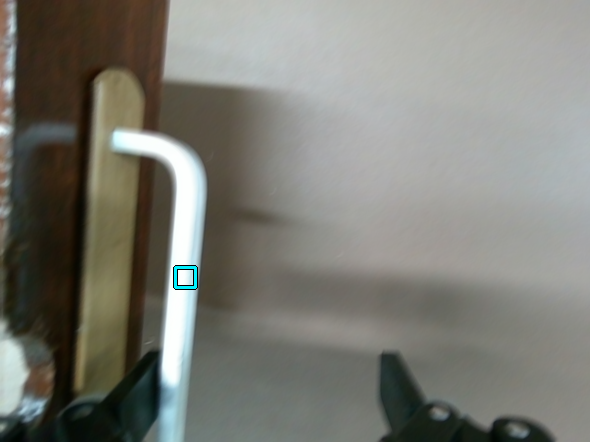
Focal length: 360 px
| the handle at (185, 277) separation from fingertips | 7 cm |
